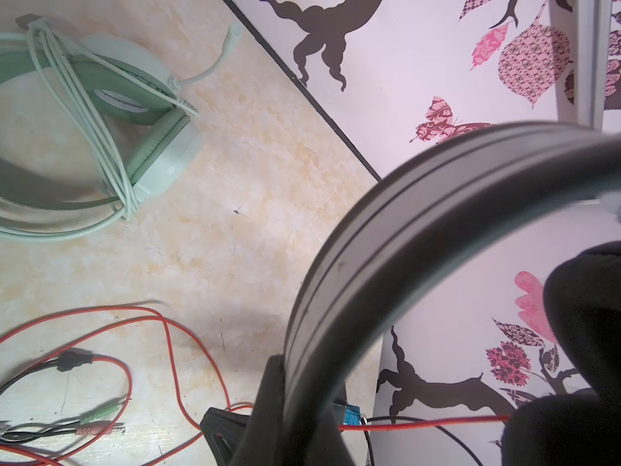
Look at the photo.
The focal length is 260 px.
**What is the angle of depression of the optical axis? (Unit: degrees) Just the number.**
41

